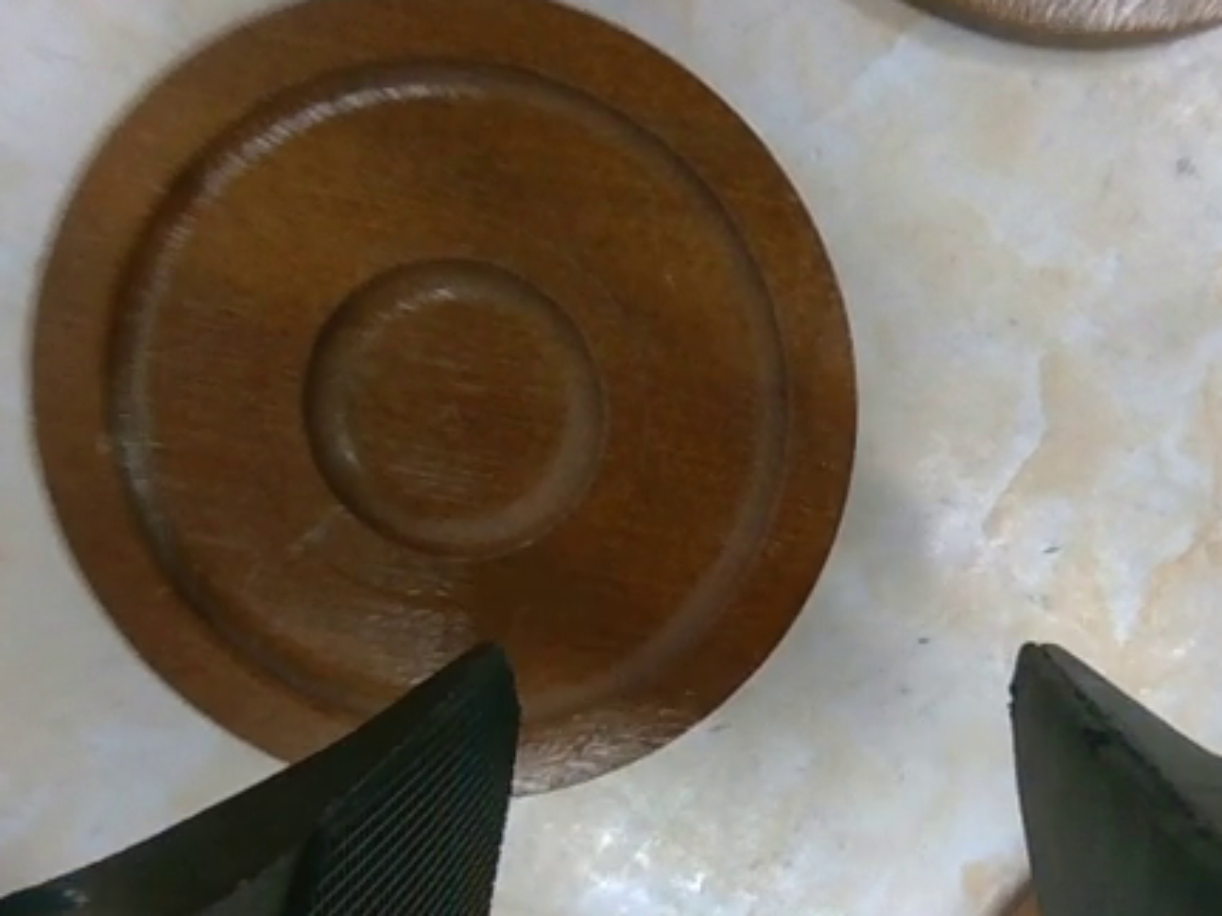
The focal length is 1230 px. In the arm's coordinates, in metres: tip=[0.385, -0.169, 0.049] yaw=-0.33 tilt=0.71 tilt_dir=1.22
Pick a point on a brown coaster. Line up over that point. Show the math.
Brown coaster: at (446, 406)
Where the gripper would land: (761, 630)
Error right in the picture ≈ -0.043 m
Error up in the picture ≈ 0.032 m
Picture right, in the arm's axes = (cos(yaw), sin(yaw)) = (cos(-0.33), sin(-0.33)) = (0.946, -0.324)
Picture up, in the arm's axes = (-sin(yaw), cos(yaw)) = (0.324, 0.946)
Move = error right · picture right + error up · picture up = -0.043 · (0.946, -0.324) + 0.032 · (0.324, 0.946) = (-0.030, 0.044) m
Goal = tip + move = (0.385, -0.169) + (-0.030, 0.044) = (0.355, -0.125) m
Distance to move = √((-0.030)² + 0.044²) = 0.053 m
Lined up already (within 0.02 m)? 0.053 ≥ 0.02, so no
